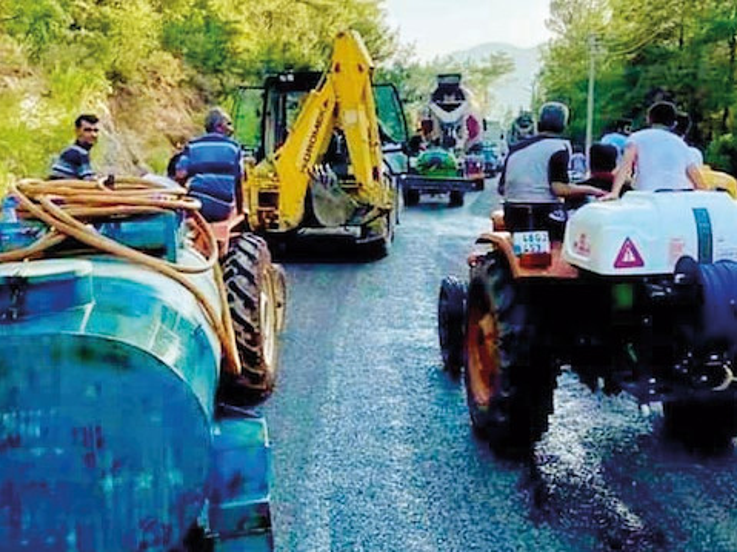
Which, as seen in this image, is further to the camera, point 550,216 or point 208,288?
point 550,216

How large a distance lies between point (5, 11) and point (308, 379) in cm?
836

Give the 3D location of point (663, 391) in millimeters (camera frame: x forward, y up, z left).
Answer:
(4632, -533, -1363)

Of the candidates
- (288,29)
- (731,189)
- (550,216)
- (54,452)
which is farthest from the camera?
(288,29)

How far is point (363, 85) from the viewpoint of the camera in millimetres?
12172

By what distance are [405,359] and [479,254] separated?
1.73m

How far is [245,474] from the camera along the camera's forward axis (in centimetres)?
328

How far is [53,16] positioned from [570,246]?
10.7m

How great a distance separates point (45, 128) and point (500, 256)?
7.41 meters

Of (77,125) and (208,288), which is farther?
(77,125)

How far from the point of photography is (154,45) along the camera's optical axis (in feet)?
61.9

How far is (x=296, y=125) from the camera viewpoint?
1229 centimetres

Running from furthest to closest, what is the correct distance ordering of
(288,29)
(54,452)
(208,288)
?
(288,29)
(208,288)
(54,452)

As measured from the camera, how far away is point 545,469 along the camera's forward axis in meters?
5.28

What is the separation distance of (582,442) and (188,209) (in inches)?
105

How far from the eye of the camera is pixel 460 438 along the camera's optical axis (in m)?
5.78

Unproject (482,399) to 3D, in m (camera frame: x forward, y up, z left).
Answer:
(5.81, -0.71, -0.66)

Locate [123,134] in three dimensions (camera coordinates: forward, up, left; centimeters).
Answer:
(1775, 250, 433)

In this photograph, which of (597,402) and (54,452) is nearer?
(54,452)

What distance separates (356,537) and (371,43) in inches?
1457

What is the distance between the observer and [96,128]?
22.8 feet

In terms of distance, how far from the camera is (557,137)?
5944 millimetres

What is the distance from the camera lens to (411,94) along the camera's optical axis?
49.0 meters
